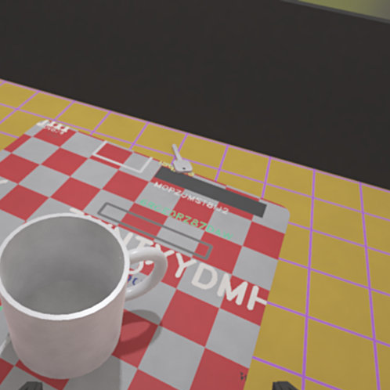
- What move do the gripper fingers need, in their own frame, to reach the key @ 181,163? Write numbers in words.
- right five centimetres / up five centimetres / forward thirty-two centimetres
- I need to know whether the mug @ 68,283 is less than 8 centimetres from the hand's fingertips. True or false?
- false
